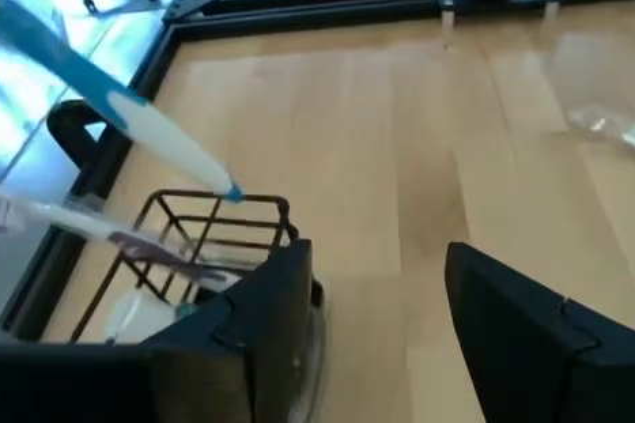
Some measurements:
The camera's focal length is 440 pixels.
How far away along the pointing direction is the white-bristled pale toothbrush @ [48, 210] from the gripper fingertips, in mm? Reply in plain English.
I'd say 60 mm.

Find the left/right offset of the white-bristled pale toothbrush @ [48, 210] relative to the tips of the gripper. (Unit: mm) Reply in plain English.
For the white-bristled pale toothbrush @ [48, 210]: 123 mm to the left.

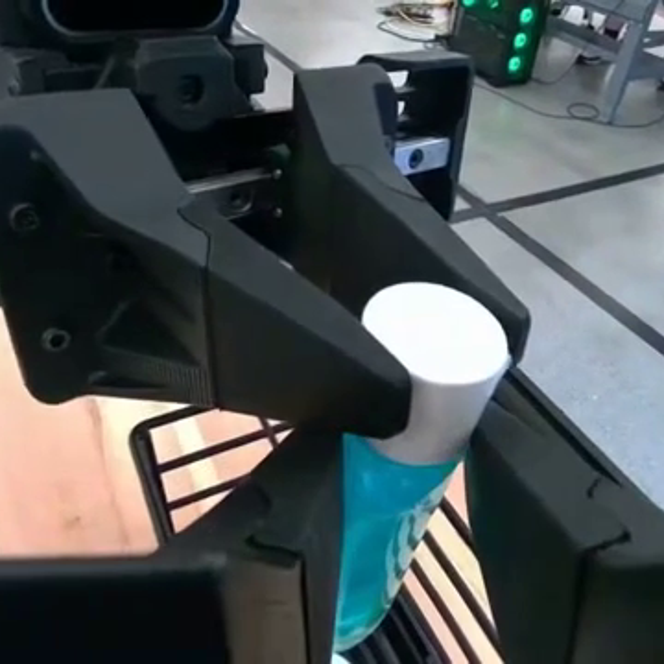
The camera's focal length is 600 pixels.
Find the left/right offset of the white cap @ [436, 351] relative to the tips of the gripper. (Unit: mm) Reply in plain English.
For the white cap @ [436, 351]: 2 mm to the right.

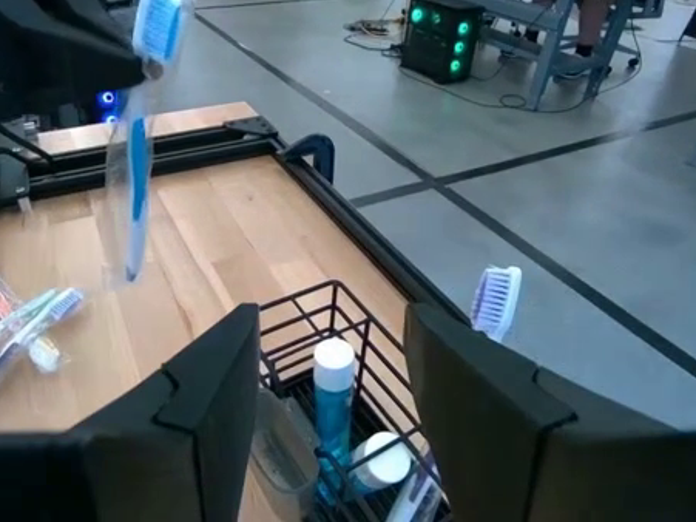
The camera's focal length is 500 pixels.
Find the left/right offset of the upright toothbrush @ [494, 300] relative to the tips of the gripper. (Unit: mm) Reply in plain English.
For the upright toothbrush @ [494, 300]: 81 mm to the right.

